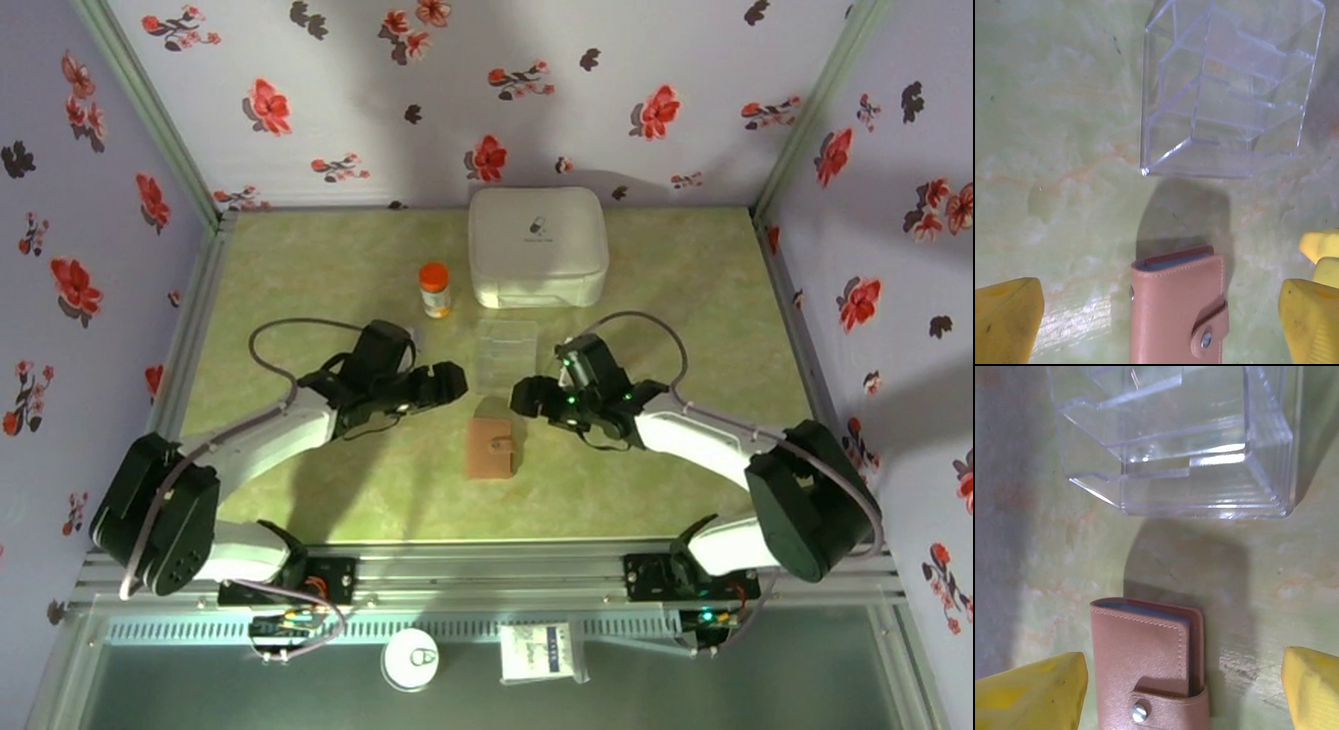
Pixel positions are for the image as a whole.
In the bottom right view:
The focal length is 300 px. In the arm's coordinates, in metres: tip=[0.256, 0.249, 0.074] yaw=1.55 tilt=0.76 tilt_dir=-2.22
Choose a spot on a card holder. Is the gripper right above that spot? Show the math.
Card holder: at (1150, 670)
Going straight down, the gripper lands at: (1262, 621)
Offset right in the image: about -0.055 m
Offset up in the image: about -0.030 m
Image right, in the arm's axes = (cos(yaw), sin(yaw)) = (cos(1.55), sin(1.55)) = (0.021, 1.000)
Image up, in the arm's axes = (-sin(yaw), cos(yaw)) = (-1.000, 0.021)
Move = offset right * image right + offset up * image up = -0.055 * (0.021, 1.000) + (-0.030) * (-1.000, 0.021) = (0.029, -0.056) m
Goal = tip + move = (0.256, 0.249) + (0.029, -0.056) = (0.285, 0.193) m
Distance to move = sqrt(0.029^2 + (-0.056)^2) = 0.063 m
Lined up (within 0.02 m)? 0.063 >= 0.02, so no
